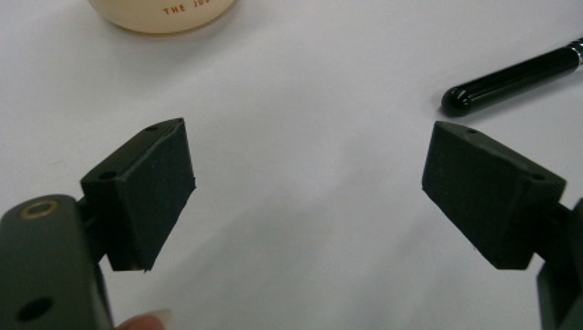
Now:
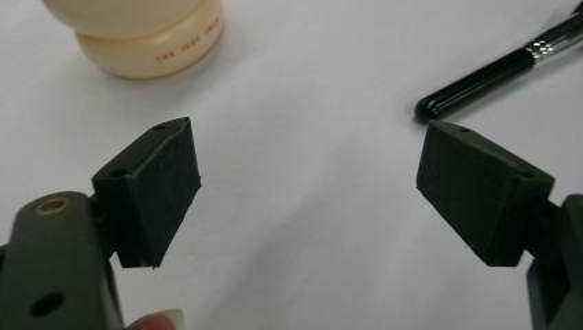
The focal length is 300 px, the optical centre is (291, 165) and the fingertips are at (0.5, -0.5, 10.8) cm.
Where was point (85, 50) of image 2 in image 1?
out of view
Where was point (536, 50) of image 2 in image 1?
[581, 51]
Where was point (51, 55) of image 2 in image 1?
out of view
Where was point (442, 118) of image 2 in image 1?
[471, 111]
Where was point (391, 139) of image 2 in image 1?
[413, 128]
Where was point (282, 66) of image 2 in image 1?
[301, 40]
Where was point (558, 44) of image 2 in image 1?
out of view
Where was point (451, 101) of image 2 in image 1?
[484, 93]
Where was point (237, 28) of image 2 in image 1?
out of view
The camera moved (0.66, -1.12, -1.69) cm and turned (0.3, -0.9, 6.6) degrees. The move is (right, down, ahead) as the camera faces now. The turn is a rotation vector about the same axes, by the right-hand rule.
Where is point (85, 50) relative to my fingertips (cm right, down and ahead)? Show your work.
Match in image 1: out of view, so can't triangulate
Depth by eye: about 19.2 cm
Right of the camera: about -13.4 cm
Down from the camera: about -7.5 cm
Offset = (right, down, depth) - fingertips = (-13.4, -7.5, 19.2) - (0.5, -0.5, 10.8) = (-13.9, -7.0, 8.4) cm
Between the fingers? no
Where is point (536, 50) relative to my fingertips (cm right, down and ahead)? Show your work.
Match in image 1: (581, 51)
Lens distortion: small
With the camera's turn undone = (581, 51) rotated by (-0.3, 0.9, -6.6) degrees = (574, 18)
Shift in x = 574 - 536 = 38 px
Pixels from centre = 574 - 291 = 283 px
Depth = (focal length * move right - pixels from centre * move ahead) / shift = (300 * 0.66 - 283 * (-1.69)) / 38 = (198 - (-478.27)) / 38 = 676.27 / 38 = 17.8 cm
Right of the camera: about 14.7 cm
Down from the camera: about -6.9 cm
Offset = (right, down, depth) - fingertips = (14.7, -6.9, 17.8) - (0.5, -0.5, 10.8) = (14.2, -6.4, 7.0) cm
Between the fingers? no
